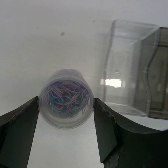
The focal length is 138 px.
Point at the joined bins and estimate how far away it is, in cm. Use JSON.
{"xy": [142, 67], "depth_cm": 30.1}
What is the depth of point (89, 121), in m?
0.300
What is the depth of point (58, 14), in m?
0.295
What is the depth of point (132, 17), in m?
0.300
